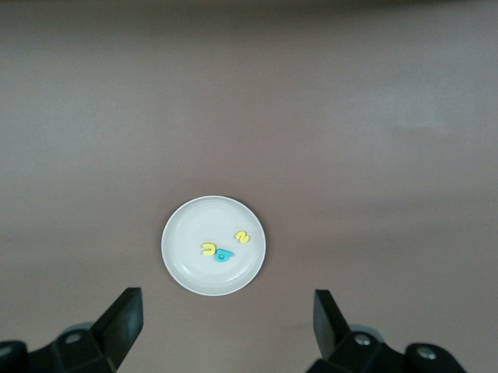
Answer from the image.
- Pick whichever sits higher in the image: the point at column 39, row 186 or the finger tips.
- In the image, the point at column 39, row 186 appears higher than the finger tips.
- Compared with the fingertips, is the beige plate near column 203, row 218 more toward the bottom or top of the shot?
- The beige plate near column 203, row 218 is closer to the top edge than the fingertips.
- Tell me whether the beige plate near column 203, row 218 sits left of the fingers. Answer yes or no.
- yes
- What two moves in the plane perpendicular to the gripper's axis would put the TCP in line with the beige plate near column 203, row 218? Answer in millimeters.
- Move the gripper 78 millimeters left and 50 millimeters down.
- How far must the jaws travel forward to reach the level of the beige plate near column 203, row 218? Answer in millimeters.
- 422 millimeters or so.
